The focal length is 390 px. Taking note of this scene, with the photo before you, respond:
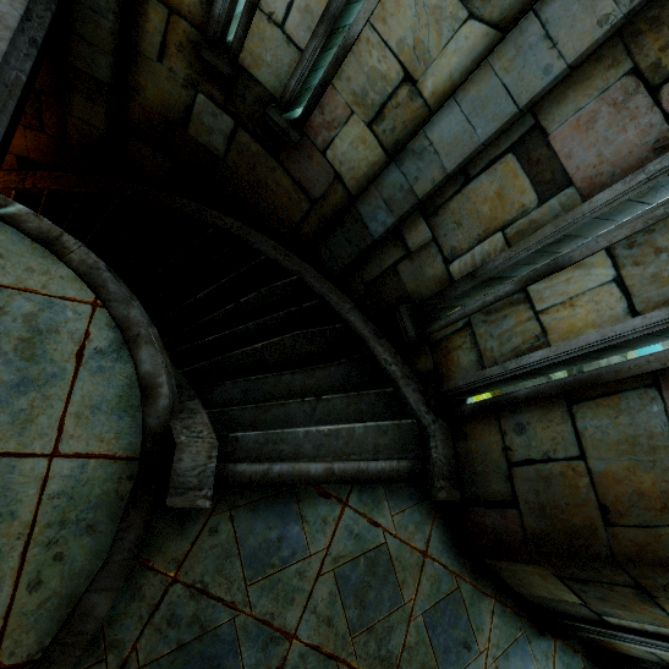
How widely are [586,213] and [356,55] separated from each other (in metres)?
2.48

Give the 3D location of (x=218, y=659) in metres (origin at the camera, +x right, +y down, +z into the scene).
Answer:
(-0.71, 2.01, 2.48)

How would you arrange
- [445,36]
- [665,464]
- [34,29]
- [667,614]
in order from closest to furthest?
[665,464], [667,614], [445,36], [34,29]

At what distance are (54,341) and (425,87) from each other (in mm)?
3495

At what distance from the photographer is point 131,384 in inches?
109

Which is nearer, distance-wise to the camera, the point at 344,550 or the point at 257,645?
the point at 257,645

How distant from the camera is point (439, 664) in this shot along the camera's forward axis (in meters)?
3.19

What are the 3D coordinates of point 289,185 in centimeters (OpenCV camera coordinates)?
(-55, -187, 493)

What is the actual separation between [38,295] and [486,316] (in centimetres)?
346

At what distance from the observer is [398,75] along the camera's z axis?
11.3 feet

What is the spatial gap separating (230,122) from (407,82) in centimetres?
231

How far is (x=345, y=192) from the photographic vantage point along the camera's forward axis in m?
4.47

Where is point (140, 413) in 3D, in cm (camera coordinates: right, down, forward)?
(-131, 54, 274)

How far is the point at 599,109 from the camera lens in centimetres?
258

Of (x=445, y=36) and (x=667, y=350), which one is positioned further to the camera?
(x=445, y=36)

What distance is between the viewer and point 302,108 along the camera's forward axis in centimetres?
462

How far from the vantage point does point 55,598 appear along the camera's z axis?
2.22m

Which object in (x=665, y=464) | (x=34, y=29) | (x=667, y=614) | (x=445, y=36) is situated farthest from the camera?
(x=34, y=29)

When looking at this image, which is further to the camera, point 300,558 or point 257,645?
point 300,558

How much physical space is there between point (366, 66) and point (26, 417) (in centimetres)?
382

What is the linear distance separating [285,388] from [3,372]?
6.70 ft

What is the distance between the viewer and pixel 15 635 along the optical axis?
2.11 m

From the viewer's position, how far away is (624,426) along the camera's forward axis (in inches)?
100
